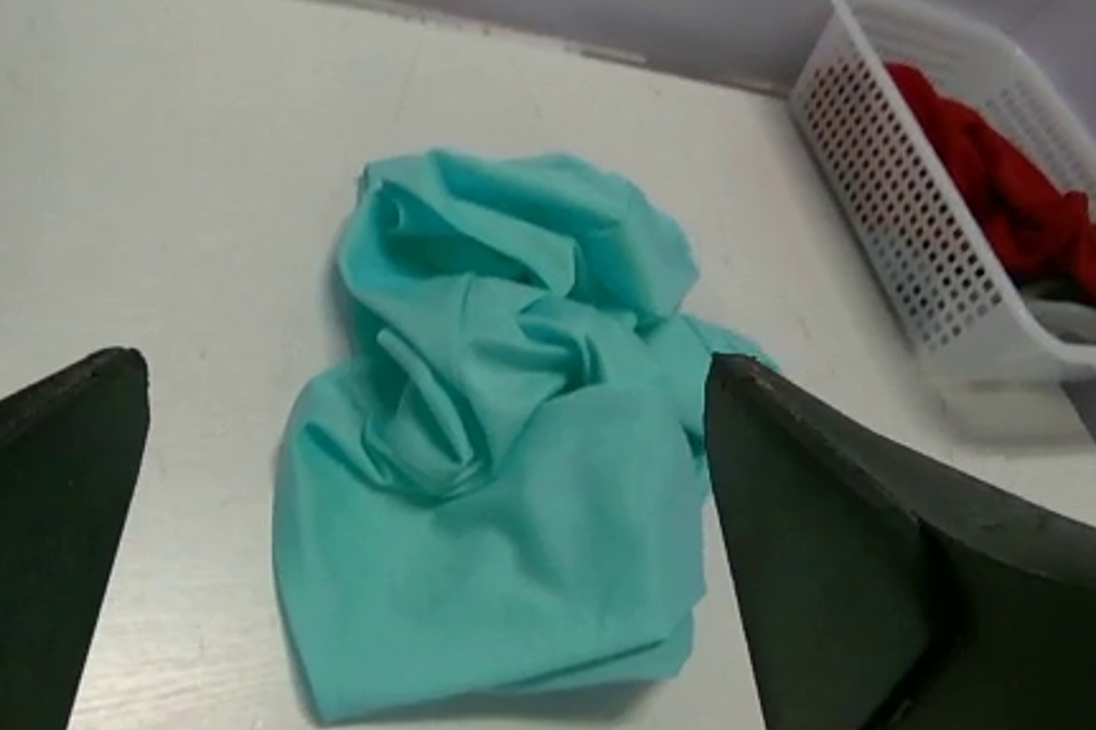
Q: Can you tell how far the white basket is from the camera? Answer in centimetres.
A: 69.4 cm
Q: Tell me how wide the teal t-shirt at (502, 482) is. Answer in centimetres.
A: 19.4 cm
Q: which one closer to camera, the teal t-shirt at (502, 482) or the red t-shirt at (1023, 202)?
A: the teal t-shirt
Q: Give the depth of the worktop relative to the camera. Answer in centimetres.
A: 50.9 cm
